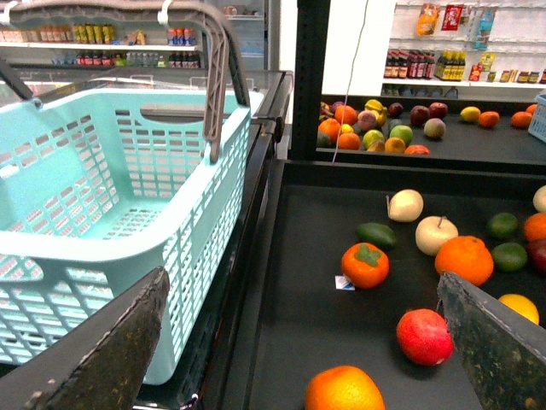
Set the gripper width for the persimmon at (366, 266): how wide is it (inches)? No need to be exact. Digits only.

3

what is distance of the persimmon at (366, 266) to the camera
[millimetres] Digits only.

613

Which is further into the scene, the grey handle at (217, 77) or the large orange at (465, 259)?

large orange

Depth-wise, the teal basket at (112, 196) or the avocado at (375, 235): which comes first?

teal basket

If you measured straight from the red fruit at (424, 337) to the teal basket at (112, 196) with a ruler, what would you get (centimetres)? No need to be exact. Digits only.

51

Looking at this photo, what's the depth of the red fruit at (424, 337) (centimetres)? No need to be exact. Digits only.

48

